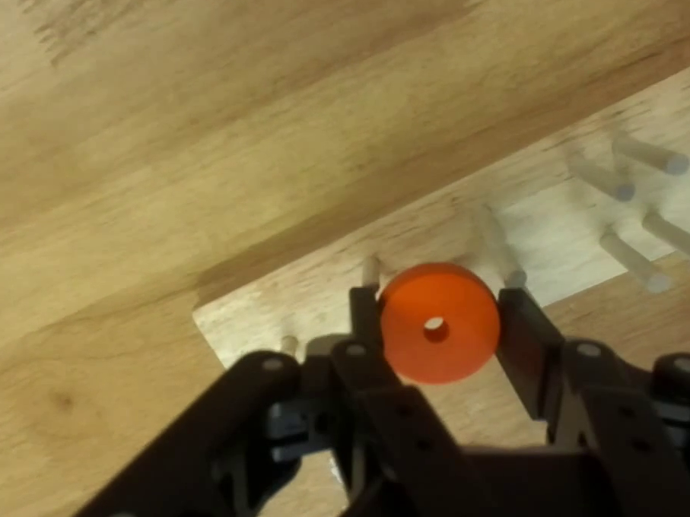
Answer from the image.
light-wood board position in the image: (250, 327)
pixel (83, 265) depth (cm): 21.0
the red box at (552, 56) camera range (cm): no red box in view
